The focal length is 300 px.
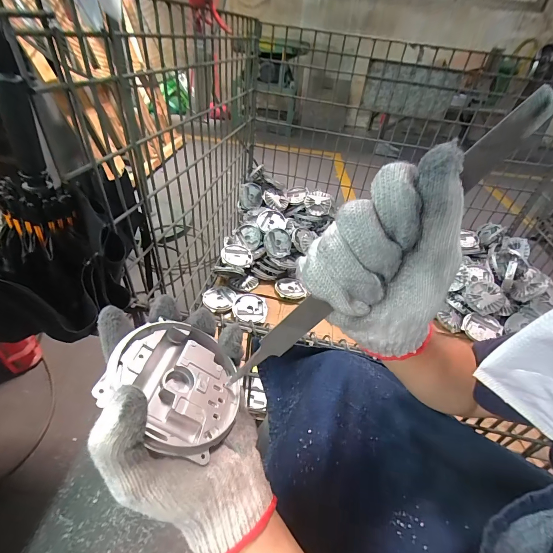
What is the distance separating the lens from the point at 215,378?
0.265m

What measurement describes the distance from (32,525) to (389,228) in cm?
92.4

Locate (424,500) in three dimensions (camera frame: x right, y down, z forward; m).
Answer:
(0.175, 0.266, 0.355)

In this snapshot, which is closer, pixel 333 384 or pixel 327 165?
pixel 333 384

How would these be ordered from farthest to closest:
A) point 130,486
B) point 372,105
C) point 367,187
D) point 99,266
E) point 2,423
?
point 367,187
point 372,105
point 2,423
point 99,266
point 130,486

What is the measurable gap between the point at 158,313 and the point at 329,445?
231 millimetres

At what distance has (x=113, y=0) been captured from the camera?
14.55 inches

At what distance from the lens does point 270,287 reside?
1.069 meters

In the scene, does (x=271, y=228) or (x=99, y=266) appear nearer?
(x=99, y=266)

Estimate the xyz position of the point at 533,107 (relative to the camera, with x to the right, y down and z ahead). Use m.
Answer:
(0.154, -0.101, 0.179)

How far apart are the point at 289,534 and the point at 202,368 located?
14.5 cm

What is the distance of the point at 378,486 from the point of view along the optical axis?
34.6 centimetres

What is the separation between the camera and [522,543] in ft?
0.786

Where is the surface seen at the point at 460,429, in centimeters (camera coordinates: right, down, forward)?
(24.2, 20.1, 39.4)

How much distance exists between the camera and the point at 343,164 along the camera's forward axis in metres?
1.228

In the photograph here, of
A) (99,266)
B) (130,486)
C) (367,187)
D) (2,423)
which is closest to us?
(130,486)

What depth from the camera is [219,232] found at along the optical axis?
1.078 m

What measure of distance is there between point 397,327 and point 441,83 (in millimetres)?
1130

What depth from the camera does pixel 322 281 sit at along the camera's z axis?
0.204 m

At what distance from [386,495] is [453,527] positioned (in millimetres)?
80

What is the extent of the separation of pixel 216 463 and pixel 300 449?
13.3cm

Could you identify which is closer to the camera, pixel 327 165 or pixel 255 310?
pixel 255 310

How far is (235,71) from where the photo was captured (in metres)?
1.063
